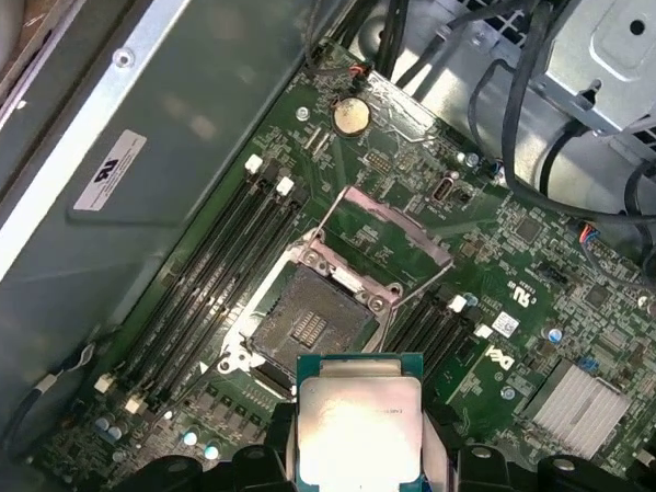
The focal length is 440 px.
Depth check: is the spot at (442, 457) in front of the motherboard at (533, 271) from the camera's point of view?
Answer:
yes
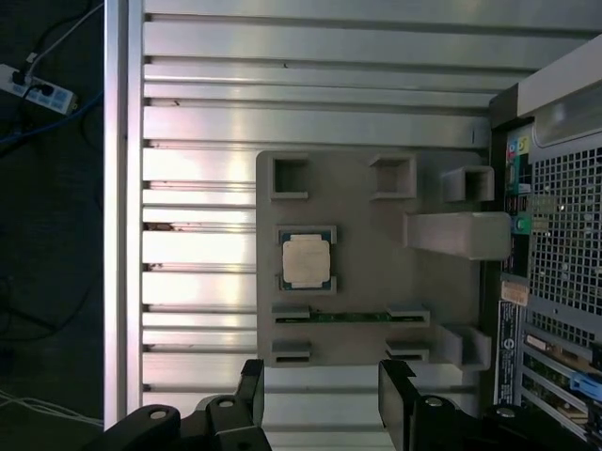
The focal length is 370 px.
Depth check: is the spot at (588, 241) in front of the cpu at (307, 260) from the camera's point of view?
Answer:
yes
